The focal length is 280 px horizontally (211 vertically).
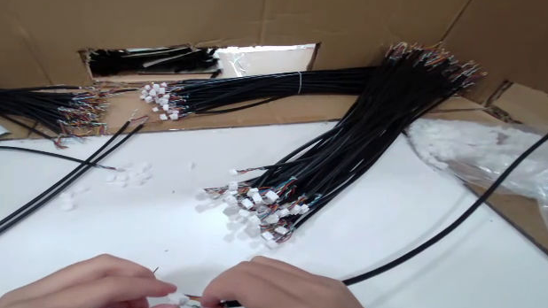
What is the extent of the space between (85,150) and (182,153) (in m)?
0.13

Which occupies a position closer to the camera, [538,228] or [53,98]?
[538,228]

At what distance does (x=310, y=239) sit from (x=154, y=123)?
0.30 meters

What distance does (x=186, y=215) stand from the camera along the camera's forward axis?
276mm

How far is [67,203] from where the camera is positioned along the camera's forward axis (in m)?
0.26

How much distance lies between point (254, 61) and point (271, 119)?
0.29m

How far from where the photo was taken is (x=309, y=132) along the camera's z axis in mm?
440

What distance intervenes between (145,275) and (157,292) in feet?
0.06

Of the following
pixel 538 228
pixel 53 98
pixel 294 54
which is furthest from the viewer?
pixel 294 54

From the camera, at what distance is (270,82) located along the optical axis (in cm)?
48.4

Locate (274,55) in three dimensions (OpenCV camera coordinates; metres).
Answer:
(-0.004, -0.297, 0.680)

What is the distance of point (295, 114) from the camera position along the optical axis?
1.539 ft

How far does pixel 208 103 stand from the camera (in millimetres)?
439

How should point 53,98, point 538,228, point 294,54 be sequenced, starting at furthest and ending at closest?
point 294,54
point 53,98
point 538,228

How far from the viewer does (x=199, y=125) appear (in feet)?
1.36

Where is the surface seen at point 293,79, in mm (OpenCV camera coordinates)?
(28, -164, 498)

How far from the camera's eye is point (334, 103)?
511 mm

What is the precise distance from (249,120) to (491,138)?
331 mm

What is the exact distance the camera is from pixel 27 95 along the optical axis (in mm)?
358

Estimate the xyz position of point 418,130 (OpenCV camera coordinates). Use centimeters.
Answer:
(20.0, -4.1, 45.3)

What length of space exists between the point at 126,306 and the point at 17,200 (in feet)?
0.70
